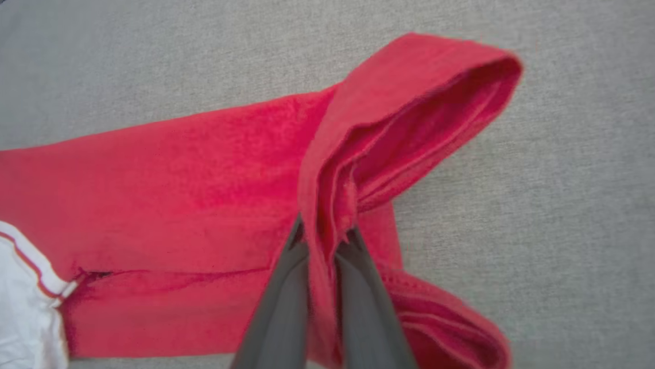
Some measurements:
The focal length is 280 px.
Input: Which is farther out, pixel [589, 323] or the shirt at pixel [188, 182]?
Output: shirt at pixel [188, 182]
